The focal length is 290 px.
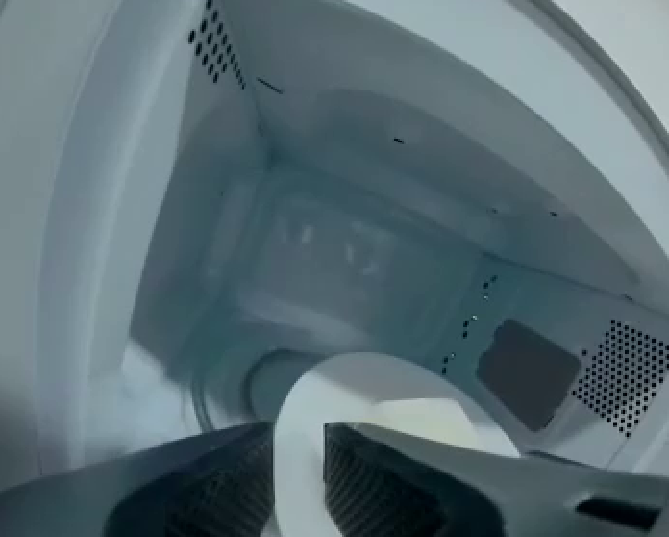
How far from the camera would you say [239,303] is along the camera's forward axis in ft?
1.034

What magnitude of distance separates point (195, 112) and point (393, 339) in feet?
1.100

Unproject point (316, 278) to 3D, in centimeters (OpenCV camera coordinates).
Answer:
(-2.1, 1.1, 33.5)

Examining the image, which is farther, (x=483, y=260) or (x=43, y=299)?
(x=483, y=260)

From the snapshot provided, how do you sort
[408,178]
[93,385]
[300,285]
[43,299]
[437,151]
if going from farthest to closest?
[300,285]
[408,178]
[437,151]
[93,385]
[43,299]

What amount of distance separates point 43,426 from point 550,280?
0.345m

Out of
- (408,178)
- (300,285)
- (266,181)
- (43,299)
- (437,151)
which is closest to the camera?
(43,299)

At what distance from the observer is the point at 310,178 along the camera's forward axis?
0.302 meters

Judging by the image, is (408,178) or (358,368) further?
(408,178)

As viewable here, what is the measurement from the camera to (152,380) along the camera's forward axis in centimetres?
14.4

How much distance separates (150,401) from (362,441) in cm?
12.3

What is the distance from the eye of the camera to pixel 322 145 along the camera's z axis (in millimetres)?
221

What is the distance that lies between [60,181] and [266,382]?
0.199 meters

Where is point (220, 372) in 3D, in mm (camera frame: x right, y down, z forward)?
(-83, 76, 194)

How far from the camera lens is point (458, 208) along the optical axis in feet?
0.869

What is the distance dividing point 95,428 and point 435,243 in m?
0.347

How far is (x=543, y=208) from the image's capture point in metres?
0.179

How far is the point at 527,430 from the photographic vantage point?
201mm

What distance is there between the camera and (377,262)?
1.117ft

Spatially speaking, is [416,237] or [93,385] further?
[416,237]

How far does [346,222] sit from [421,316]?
151 millimetres

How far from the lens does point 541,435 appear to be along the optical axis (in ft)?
0.614

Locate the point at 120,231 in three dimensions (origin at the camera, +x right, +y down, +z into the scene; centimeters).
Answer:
(-5.3, -1.0, 6.1)
